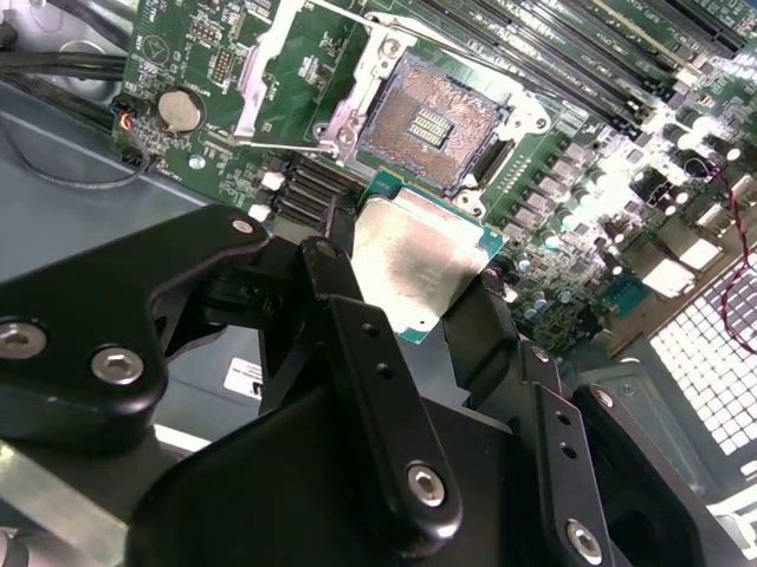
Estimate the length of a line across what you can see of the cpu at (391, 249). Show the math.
Physical size ~ 4.2 cm
Edges: (354, 227), (462, 292)
Size in pixels = sqrt((462 - 354)**2 + (292 - 227)**2) = 126 px
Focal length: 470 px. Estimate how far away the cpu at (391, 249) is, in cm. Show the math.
Distance = focal length * physical size / size in pixels = 470 * 4.2 / 126 = 15.7 cm
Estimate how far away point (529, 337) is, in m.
0.30
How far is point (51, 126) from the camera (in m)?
0.24
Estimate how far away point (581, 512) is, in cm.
7.4
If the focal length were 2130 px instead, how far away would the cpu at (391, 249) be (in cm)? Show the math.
Distance = focal length * physical size / size in pixels = 2130 * 4.2 / 126 = 71.0 cm
